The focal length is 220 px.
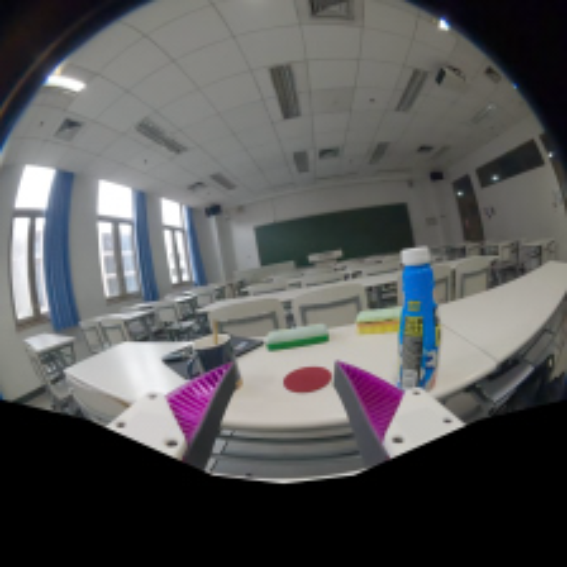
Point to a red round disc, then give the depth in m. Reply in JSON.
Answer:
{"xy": [307, 380], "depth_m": 0.369}

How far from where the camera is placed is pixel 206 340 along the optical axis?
0.416 metres

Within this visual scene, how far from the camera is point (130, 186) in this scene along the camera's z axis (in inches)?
123.70

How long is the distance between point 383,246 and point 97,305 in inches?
255.78

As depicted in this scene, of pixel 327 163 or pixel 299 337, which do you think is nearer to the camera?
pixel 299 337

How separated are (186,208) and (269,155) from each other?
120.90 inches

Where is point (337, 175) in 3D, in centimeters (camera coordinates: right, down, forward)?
(139.9, -275.3, 514.1)

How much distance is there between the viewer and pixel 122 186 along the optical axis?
301.3 centimetres

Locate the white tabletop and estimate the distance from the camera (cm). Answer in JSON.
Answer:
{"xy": [153, 375], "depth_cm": 46.0}

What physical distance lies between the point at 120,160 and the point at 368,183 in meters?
5.894

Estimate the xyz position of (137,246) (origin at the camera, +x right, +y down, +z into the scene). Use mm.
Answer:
(-2840, -698, 3598)

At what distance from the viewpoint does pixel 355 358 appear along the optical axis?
41.9 centimetres

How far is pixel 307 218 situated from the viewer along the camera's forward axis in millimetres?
5733

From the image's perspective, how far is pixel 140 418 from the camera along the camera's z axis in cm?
6.7

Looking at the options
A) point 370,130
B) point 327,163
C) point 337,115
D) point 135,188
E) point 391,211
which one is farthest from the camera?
point 391,211

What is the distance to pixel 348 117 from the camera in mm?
2451

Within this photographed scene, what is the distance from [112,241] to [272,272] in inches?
131.25

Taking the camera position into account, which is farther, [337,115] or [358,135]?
[358,135]

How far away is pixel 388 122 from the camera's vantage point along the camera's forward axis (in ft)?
8.284
